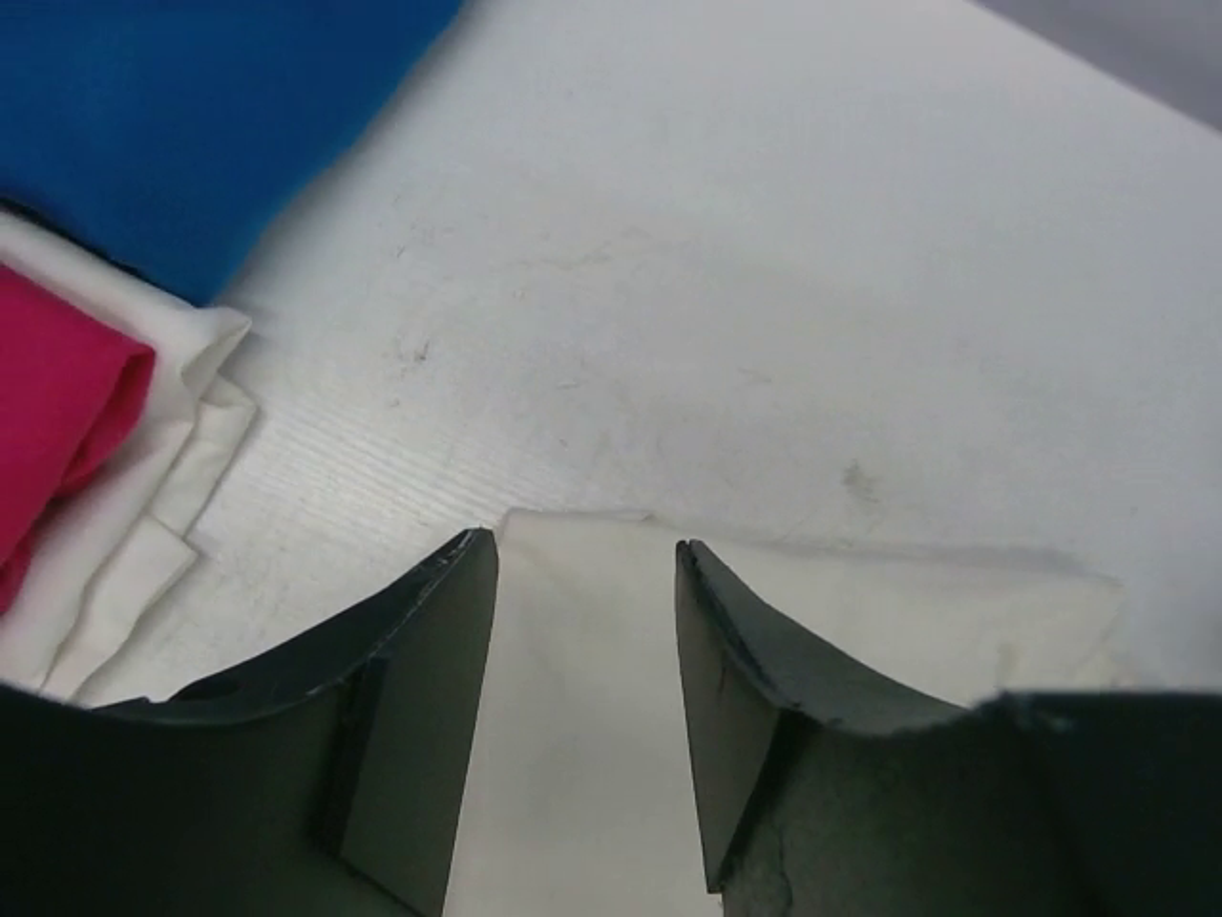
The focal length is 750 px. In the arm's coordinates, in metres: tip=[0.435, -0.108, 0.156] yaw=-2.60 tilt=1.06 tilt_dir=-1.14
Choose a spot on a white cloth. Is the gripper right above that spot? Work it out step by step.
White cloth: at (134, 516)
Where the gripper would land: (529, 570)
Offset right in the image: about -0.137 m
Offset up in the image: about 0.016 m
Image right, in the arm's axes = (cos(yaw), sin(yaw)) = (cos(-2.60), sin(-2.60)) = (-0.857, -0.516)
Image up, in the arm's axes = (-sin(yaw), cos(yaw)) = (0.516, -0.857)
Move = offset right * image right + offset up * image up = -0.137 * (-0.857, -0.516) + 0.016 * (0.516, -0.857) = (0.126, 0.057) m
Goal = tip + move = (0.435, -0.108) + (0.126, 0.057) = (0.561, -0.051) m
Distance to move = sqrt(0.126^2 + 0.057^2) = 0.138 m
Lined up (within 0.02 m)? 0.138 >= 0.02, so no
